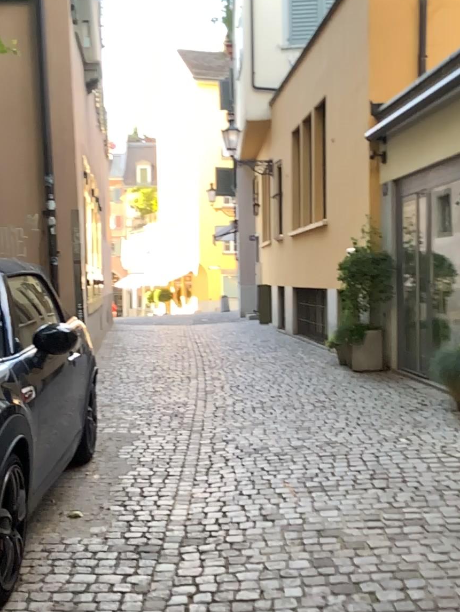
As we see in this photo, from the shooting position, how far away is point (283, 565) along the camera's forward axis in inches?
148

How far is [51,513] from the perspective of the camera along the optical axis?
15.0 ft

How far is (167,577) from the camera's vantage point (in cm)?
368

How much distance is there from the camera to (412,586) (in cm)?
344

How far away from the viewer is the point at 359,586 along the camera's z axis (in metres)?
3.47

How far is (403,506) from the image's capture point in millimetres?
4559
